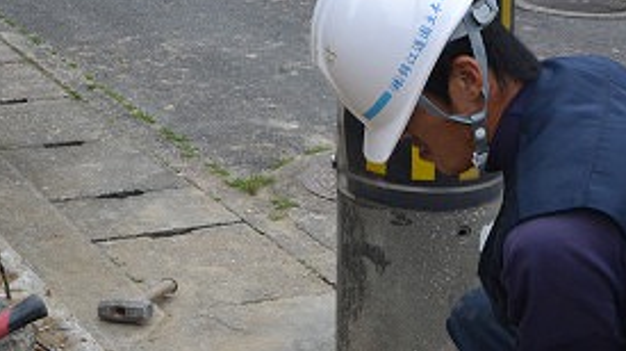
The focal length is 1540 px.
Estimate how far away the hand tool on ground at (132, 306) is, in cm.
477.3
